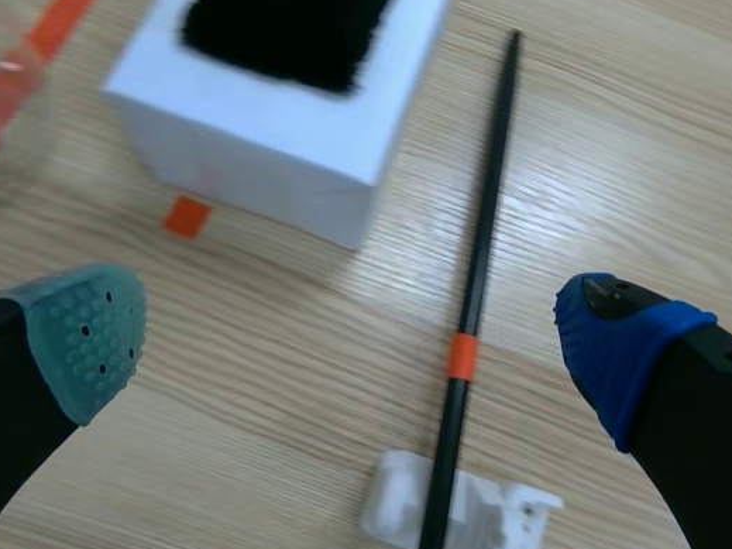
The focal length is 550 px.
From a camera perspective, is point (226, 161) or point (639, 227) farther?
point (639, 227)

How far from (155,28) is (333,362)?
0.537 feet

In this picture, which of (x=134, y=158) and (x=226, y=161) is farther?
(x=134, y=158)

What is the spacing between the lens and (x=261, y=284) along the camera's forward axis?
0.28m

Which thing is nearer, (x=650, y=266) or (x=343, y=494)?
(x=343, y=494)

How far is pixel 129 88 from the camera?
8.56 inches

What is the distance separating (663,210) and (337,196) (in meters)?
0.20

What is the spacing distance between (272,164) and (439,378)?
13.0 cm

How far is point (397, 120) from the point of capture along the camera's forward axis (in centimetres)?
22.2

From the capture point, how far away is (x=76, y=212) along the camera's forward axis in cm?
28.5

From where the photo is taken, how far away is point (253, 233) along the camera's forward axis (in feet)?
0.94

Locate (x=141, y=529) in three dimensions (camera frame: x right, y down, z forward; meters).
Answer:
(-0.098, 0.112, 0.246)

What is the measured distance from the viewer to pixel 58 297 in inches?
3.72

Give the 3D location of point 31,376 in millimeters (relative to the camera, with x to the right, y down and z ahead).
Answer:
(-53, 16, 90)

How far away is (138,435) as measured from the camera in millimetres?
257

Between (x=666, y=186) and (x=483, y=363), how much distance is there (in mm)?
154

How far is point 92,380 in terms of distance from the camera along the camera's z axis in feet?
0.34

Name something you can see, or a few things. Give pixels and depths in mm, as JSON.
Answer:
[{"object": "small white holder", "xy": [498, 532], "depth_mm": 223}, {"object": "white box", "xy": [278, 150], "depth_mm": 214}]
